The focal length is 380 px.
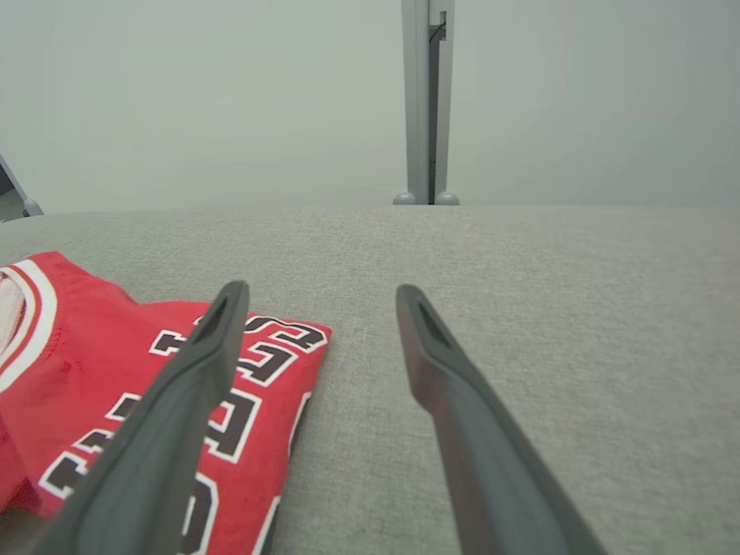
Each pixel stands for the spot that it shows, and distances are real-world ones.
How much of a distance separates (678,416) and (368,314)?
15.3 centimetres

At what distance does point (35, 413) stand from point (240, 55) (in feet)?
2.022

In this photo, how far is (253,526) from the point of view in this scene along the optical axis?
0.125m

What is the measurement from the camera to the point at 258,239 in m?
0.340

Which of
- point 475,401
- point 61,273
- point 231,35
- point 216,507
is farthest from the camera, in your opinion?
point 231,35

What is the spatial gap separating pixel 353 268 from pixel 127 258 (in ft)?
0.729

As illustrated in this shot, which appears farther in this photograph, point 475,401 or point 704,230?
point 704,230

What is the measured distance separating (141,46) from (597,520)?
0.824 m

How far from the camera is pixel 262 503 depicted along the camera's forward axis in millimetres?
130

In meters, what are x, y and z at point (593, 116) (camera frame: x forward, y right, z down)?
(0.547, 0.307, -0.223)

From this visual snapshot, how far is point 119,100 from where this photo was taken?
66.9 cm

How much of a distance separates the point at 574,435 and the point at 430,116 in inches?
21.32

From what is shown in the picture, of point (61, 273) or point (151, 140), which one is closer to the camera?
point (61, 273)

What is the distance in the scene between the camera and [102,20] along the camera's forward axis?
58.7 centimetres

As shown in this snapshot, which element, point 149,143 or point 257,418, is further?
point 149,143

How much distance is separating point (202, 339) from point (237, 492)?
78mm

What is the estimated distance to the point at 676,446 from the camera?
6.34 inches

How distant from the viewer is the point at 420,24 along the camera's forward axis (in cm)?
52.5

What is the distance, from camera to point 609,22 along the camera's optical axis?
0.481m

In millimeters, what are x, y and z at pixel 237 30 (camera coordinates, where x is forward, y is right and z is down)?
(563, -206, -389)

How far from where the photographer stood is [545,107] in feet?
1.813

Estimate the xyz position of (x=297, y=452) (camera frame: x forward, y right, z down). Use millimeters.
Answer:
(166, -32, 78)

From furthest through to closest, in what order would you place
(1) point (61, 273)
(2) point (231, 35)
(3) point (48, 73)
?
(3) point (48, 73)
(2) point (231, 35)
(1) point (61, 273)
